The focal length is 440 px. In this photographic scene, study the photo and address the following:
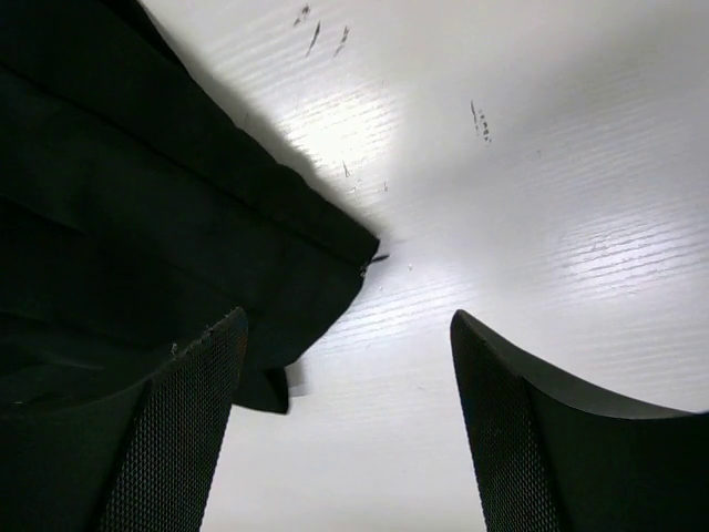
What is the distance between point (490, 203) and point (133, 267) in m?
0.202

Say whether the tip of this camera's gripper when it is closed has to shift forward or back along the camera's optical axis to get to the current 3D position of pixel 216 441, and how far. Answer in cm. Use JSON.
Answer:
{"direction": "back", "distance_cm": 2.4}

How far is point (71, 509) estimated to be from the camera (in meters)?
0.069

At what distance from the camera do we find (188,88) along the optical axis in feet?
0.733

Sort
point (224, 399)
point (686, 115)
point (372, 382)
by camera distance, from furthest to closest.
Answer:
point (372, 382), point (686, 115), point (224, 399)

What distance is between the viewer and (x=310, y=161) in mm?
236

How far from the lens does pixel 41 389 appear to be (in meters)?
0.305

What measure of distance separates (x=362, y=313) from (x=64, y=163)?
0.580 feet

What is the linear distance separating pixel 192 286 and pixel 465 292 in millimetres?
157

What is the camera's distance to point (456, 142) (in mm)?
215

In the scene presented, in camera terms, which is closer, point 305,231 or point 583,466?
point 583,466

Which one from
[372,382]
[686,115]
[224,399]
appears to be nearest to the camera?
[224,399]

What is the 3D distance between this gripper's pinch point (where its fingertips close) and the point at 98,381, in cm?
7.6

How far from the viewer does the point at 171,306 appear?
0.263m

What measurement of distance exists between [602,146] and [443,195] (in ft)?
0.249

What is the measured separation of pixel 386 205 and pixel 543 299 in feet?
0.324

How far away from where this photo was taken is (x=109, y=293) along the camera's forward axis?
0.258 m

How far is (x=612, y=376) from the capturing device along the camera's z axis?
24.7 centimetres

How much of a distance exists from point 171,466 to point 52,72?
0.689 feet

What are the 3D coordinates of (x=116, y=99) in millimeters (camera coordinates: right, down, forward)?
(-121, -82, 220)

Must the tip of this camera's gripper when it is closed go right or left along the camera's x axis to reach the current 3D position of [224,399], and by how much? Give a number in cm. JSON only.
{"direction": "left", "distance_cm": 3.4}

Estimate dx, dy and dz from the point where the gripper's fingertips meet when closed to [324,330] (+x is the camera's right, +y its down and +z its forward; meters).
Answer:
(-0.016, 0.021, 0.115)

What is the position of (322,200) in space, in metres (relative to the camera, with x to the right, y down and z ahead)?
(-0.020, -0.034, 0.236)

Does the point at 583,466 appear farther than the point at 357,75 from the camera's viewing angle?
No

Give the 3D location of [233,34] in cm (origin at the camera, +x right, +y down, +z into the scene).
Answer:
(-6.3, -11.3, 21.8)

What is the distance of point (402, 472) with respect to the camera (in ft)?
1.024
